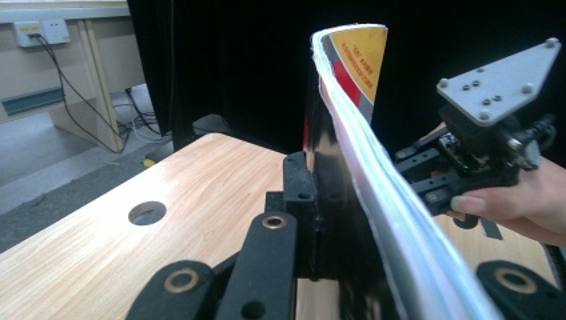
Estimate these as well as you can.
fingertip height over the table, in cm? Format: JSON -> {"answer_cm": 22.7}
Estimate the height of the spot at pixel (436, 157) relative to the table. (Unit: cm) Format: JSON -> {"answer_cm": 17.2}
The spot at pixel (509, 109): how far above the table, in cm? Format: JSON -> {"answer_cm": 23.1}
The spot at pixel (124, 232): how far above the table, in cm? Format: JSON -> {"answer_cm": 0.0}
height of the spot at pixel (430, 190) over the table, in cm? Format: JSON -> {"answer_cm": 16.0}
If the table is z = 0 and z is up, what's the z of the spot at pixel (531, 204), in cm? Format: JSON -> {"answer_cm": 16.7}
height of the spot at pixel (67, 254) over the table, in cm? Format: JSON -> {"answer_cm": 0.0}
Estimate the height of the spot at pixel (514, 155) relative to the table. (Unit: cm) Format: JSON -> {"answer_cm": 19.8}
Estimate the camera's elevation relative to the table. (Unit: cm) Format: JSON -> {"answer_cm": 29.0}
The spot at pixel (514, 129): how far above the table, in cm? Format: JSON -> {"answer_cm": 21.7}
